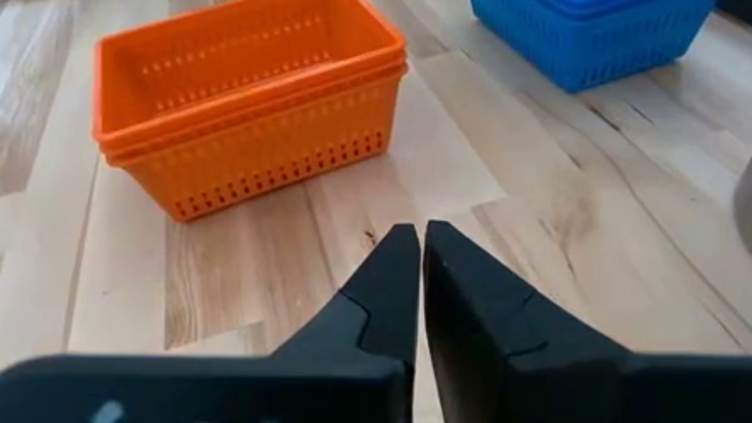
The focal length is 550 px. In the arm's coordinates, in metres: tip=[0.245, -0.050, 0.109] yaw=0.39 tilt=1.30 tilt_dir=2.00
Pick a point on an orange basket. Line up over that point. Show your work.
Orange basket: pixel (282, 123)
Going straight down, the gripper lands: below the picture
Error right in the picture ≈ -0.061 m
Error up in the picture ≈ 0.155 m
Picture right, in the arm's axes = (cos(yaw), sin(yaw)) = (cos(0.39), sin(0.39)) = (0.925, 0.380)
Picture up, in the arm's axes = (-sin(yaw), cos(yaw)) = (-0.380, 0.925)
Move = error right × picture right + error up × picture up = -0.061 × (0.925, 0.380) + 0.155 × (-0.380, 0.925) = (-0.115, 0.120) m
Goal = tip + move = (0.245, -0.050) + (-0.115, 0.120) = (0.130, 0.070) m
Length of the move = √((-0.115)² + 0.120²) = 0.166 m
Lined up before moving (within 0.02 m)? 0.166 ≥ 0.02, so no
